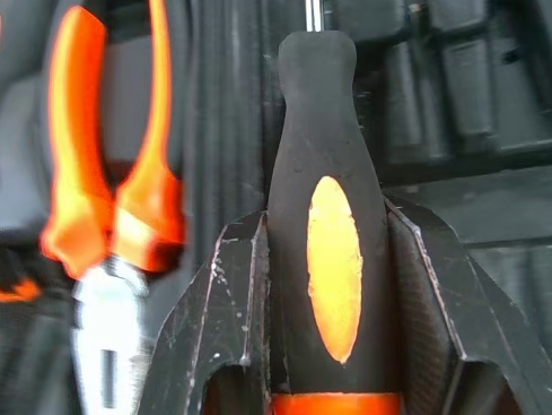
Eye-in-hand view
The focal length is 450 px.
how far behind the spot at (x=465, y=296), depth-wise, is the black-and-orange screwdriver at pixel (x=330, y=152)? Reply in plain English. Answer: Roughly 22 millimeters.
